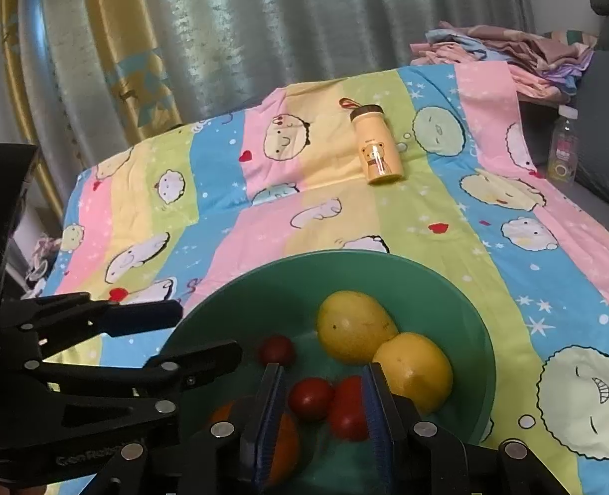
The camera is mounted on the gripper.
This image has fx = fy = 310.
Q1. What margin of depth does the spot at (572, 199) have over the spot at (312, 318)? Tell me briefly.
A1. About 13.5 cm.

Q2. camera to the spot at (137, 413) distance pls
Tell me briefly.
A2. Maybe 7.8 cm.

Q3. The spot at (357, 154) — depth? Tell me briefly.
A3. The spot at (357, 154) sits about 56.8 cm away.

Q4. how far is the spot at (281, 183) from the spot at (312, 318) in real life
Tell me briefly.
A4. It's about 39.5 cm.

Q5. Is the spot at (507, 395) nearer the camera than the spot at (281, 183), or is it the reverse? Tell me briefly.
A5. The spot at (507, 395), by the look of it.

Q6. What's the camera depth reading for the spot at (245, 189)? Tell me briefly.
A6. I'd say 61.7 cm.

